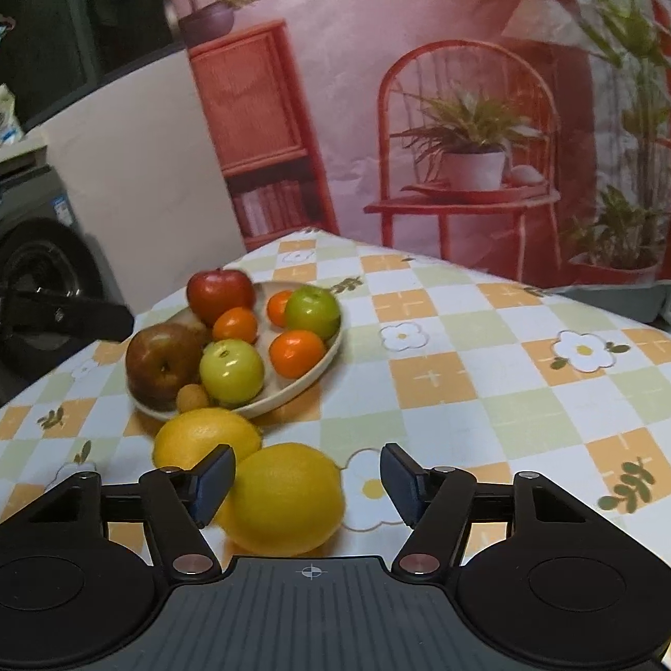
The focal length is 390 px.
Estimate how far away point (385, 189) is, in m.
0.737
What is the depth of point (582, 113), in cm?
54.9
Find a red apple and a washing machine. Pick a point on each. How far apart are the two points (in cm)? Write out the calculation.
Red apple: at (214, 292), depth: about 34.4 cm
Washing machine: at (10, 229), depth: about 78.6 cm
Offset in the image plane: about 80.1 cm
Depth offset = 78.6 - 34.4 = 44.2 cm
Straight-line distance = sqrt(offset in the image plane^2 + depth offset^2) = sqrt(80.1^2 + 44.2^2) = 91.5 cm
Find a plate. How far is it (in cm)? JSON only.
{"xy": [437, 189], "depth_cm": 72.1}
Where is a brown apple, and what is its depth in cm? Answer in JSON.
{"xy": [162, 357], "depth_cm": 27.7}
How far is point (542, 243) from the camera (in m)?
0.757
